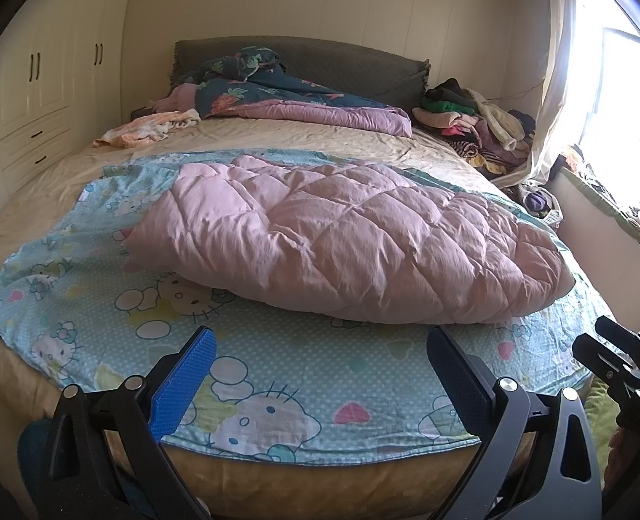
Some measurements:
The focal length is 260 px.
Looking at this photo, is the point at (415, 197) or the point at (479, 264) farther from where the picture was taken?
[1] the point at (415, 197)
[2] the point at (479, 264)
1
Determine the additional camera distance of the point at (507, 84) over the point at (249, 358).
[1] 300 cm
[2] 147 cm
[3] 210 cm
2
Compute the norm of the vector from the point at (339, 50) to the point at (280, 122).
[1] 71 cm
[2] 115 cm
2
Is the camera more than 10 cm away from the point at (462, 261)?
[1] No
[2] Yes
2
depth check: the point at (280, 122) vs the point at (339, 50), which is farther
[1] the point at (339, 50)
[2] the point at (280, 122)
1
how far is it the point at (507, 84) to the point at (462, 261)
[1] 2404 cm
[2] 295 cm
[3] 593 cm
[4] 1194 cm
2
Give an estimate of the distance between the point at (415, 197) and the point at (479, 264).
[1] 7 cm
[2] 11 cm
2
